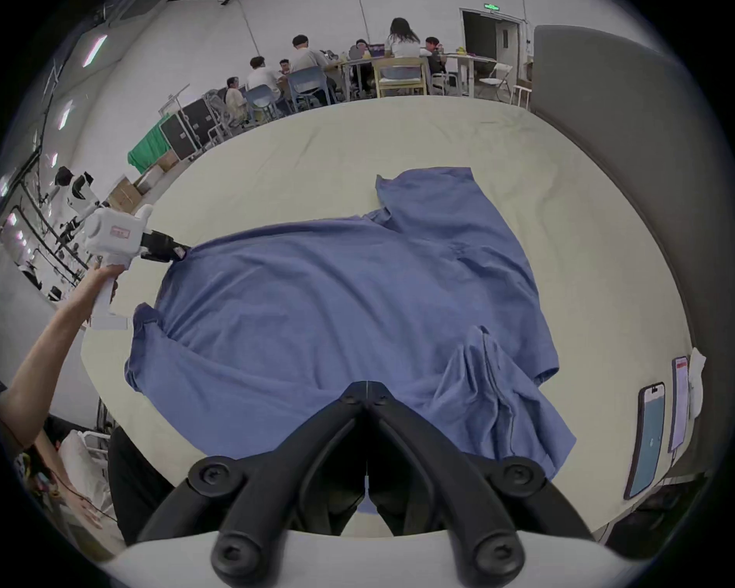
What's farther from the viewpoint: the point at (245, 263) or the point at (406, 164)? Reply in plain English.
As for the point at (245, 263) and the point at (406, 164), the farther away is the point at (406, 164).
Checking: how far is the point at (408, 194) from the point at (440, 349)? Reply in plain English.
The vector from the point at (408, 194) to the point at (440, 349) has a length of 23.3 centimetres.
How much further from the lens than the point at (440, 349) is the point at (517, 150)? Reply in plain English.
The depth offset of the point at (517, 150) relative to the point at (440, 349) is 19.2 centimetres.
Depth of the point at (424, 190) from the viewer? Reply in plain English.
Along the camera's viewing axis, the point at (424, 190) is 31.1 centimetres out.
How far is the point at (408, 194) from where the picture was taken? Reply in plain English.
From the viewpoint of this photo, the point at (408, 194) is 31.0 centimetres away.
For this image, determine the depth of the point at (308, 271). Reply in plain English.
Seen from the camera, the point at (308, 271) lies at a depth of 28.0 centimetres.
